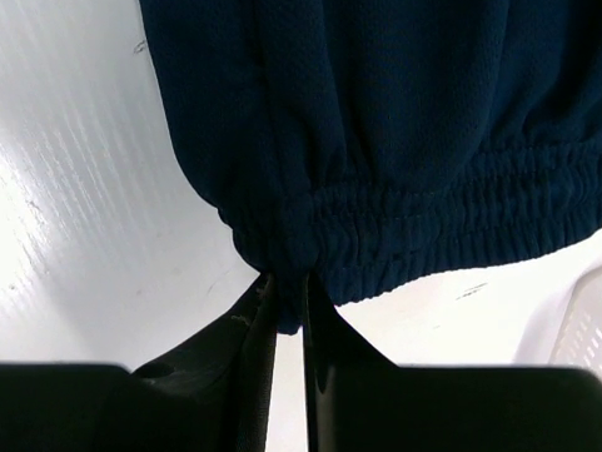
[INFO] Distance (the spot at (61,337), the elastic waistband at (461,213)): 0.17 m
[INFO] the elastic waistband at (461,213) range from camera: 0.18 m
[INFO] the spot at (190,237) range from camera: 0.20 m
